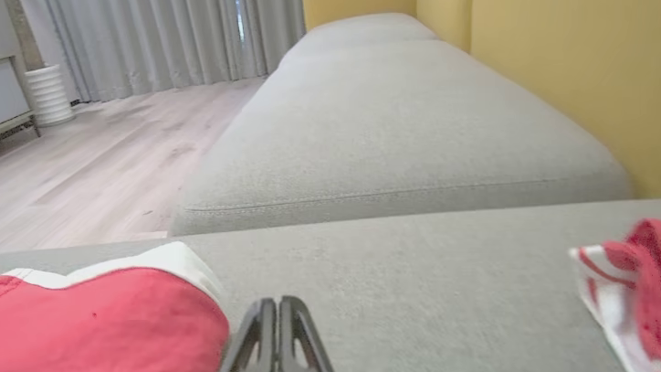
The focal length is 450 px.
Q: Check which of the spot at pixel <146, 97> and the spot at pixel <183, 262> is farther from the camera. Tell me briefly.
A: Looks like the spot at pixel <146, 97>.
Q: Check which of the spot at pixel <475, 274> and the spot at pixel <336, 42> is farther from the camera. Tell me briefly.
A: Looks like the spot at pixel <336, 42>.
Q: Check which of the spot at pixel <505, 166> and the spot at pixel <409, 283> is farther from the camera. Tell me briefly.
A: Looks like the spot at pixel <505, 166>.
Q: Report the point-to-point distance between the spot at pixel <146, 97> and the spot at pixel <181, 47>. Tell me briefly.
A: roughly 46.2cm
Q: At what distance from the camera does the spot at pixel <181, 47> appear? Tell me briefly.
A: Somewhere near 361.7cm.
